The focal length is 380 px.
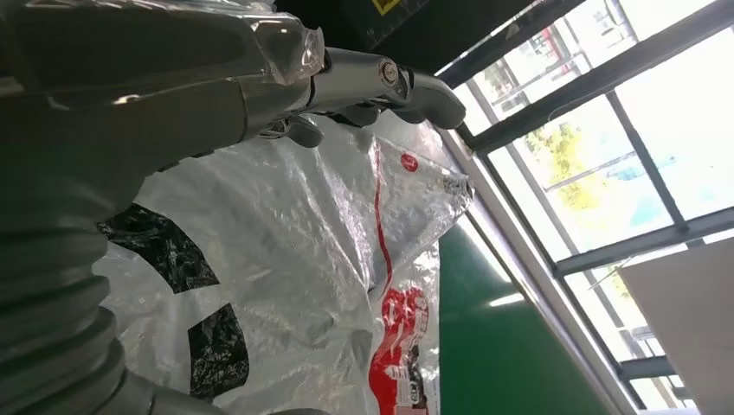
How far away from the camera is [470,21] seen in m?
0.28

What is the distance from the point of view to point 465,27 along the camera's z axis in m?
0.29

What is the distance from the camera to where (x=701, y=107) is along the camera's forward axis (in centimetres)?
228.1

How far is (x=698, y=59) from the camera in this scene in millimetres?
2213
